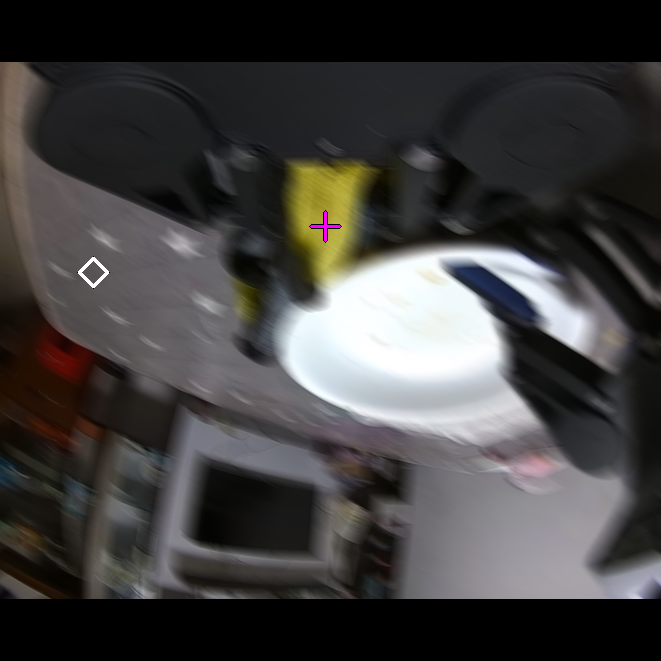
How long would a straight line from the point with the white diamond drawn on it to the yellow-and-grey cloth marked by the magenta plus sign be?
25.7 cm

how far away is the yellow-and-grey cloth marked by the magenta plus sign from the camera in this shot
10.3 cm

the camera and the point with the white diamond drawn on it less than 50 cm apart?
yes

